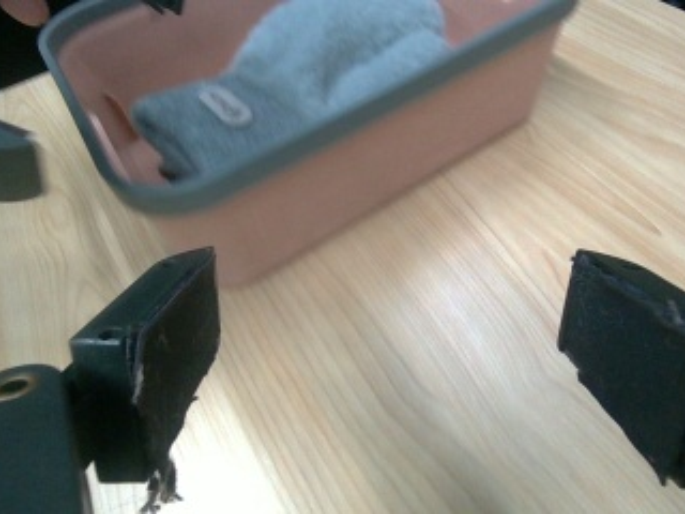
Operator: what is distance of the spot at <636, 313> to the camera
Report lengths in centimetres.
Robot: 7.5 cm.
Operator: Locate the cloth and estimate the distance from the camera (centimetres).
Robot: <320, 65>, 27.8 cm
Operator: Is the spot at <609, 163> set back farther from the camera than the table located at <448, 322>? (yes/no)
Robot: Yes.
